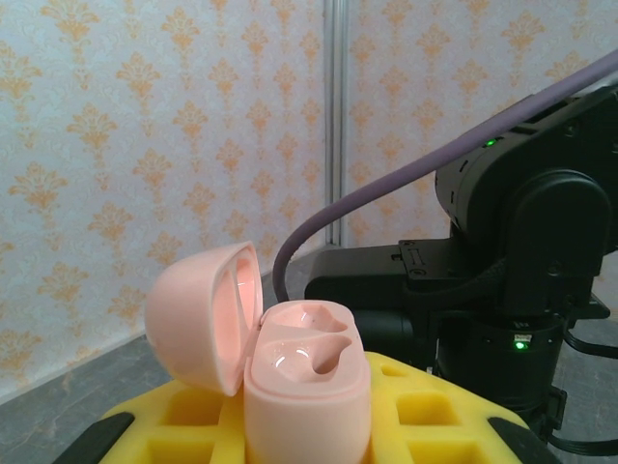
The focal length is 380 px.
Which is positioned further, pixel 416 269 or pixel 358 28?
pixel 358 28

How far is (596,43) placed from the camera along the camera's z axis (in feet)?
1.727

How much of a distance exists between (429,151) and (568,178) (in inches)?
24.63

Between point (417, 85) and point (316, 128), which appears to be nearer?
point (417, 85)

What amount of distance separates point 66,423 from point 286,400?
451mm

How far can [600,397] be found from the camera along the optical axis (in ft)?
1.344

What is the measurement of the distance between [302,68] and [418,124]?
248 mm

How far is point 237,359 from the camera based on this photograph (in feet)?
0.214

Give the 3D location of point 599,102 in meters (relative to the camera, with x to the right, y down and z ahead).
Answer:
(0.101, -0.044, 0.129)

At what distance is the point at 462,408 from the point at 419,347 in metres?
0.118

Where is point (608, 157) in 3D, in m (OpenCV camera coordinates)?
(0.108, -0.027, 0.133)

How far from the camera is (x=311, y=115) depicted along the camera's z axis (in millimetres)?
784

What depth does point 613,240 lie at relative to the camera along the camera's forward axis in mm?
140

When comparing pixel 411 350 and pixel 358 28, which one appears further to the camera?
pixel 358 28

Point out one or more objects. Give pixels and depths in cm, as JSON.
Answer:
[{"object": "case", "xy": [304, 387], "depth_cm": 5.5}]

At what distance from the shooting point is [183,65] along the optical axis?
1.800 ft

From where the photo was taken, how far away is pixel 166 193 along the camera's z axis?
0.568 m

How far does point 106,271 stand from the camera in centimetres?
52.1
